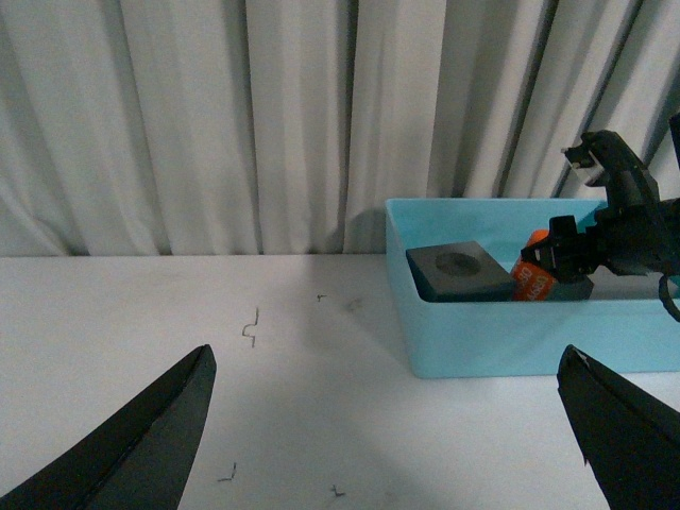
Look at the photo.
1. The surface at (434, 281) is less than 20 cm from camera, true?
no
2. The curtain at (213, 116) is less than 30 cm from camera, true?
no
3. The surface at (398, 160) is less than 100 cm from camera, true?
yes
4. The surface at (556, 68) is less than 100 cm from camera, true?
yes
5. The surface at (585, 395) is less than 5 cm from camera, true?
no
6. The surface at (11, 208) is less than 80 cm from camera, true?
yes
